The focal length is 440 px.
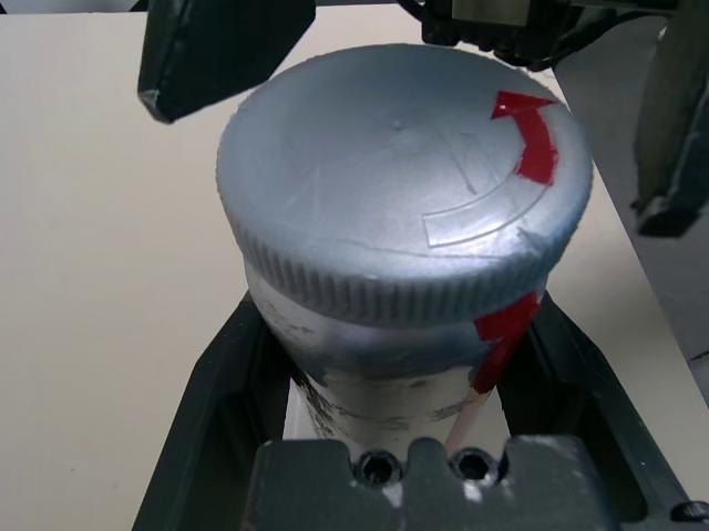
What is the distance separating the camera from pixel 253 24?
8.7 cm

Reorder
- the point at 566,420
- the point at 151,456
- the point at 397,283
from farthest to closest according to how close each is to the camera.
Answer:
1. the point at 151,456
2. the point at 566,420
3. the point at 397,283

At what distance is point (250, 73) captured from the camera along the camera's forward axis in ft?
0.305

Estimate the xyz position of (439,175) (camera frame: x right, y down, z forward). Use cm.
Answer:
(1.3, -1.5, 6.9)

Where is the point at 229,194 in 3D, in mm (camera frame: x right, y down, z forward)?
(-20, -12, 71)

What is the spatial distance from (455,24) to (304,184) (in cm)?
7.7

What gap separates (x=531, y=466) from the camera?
64mm

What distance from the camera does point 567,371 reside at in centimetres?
8.2

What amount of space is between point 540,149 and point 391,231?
31 mm

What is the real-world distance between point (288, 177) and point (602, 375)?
6.8cm

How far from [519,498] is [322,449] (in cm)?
2.9

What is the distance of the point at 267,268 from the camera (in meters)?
0.068

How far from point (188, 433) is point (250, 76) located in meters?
0.073

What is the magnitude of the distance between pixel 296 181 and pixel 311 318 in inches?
0.86

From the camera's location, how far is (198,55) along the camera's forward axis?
7.9 centimetres

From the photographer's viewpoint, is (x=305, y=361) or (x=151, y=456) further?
(x=151, y=456)

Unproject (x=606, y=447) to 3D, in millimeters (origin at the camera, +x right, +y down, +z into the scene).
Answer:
(43, 31, 74)

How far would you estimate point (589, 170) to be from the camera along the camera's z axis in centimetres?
7.1

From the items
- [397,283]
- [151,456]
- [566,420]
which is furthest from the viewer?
[151,456]

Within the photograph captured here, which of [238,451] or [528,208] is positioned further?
[238,451]

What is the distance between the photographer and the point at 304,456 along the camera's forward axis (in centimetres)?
6.7

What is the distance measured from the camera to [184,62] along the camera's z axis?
77mm

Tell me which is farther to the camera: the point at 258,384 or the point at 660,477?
the point at 258,384
